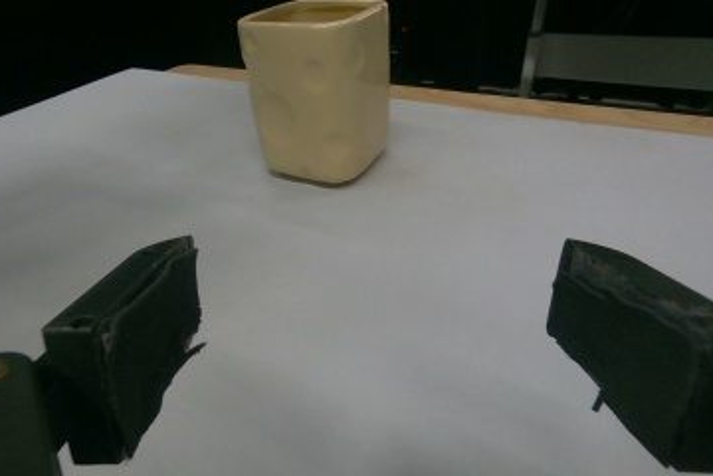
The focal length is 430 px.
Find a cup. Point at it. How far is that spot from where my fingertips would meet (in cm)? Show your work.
Where the fingertips would meet: pixel (364, 262), depth: about 11.2 cm
Cup: pixel (319, 88), depth: about 26.5 cm
Forward = object depth - fingertip depth = 26.5 - 11.2 = 15.3 cm
Right of the fingertips: about -1.5 cm
Down from the fingertips: about -9.8 cm
Distance = sqrt(forward^2 + right^2 + down^2) = sqrt(15.3^2 + (-1.5)^2 + (-9.8)^2) = 18.2 cm
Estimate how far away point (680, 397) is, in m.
0.062
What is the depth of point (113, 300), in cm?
6.9
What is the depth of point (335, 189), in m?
0.312
